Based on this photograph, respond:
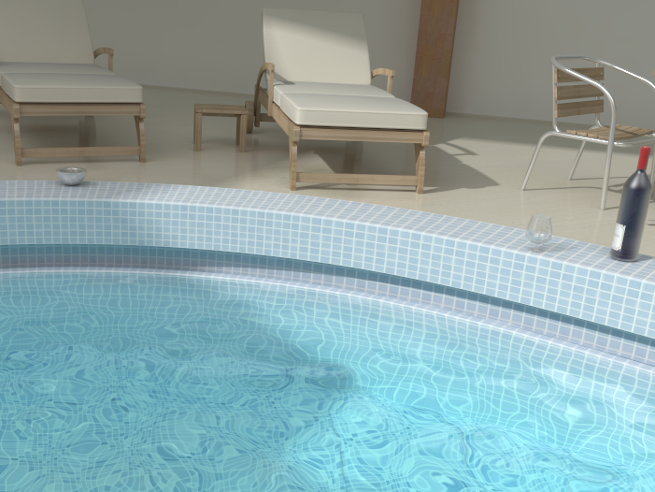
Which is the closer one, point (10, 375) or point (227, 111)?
point (10, 375)

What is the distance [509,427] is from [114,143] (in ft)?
11.5

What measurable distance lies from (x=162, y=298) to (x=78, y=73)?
2.25 metres

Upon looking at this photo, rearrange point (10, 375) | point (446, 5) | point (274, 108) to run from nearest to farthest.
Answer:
point (10, 375), point (274, 108), point (446, 5)

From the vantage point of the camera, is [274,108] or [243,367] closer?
[243,367]

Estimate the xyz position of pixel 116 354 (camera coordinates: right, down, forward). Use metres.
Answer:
(-0.75, 0.38, 2.87)

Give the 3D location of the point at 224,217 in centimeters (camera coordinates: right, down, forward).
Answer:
(-45, -12, 363)

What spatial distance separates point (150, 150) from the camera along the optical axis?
5131mm

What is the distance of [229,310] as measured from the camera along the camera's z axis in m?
3.36

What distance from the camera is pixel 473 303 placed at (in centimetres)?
353

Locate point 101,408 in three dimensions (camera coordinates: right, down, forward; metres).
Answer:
(-0.70, 0.50, 2.50)

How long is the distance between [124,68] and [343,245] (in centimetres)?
532

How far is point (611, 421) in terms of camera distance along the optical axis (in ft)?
8.86

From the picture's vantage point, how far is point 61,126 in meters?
5.71

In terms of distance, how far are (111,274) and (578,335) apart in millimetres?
1999

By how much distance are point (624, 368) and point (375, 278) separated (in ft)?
3.59

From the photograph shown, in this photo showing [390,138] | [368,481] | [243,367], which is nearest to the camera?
[368,481]

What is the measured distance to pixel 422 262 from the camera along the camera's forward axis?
3.47 m

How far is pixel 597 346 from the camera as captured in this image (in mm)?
3293

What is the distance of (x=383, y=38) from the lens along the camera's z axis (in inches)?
300

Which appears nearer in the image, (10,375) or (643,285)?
(10,375)

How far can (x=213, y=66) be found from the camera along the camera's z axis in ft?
26.2

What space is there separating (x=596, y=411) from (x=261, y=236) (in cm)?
158
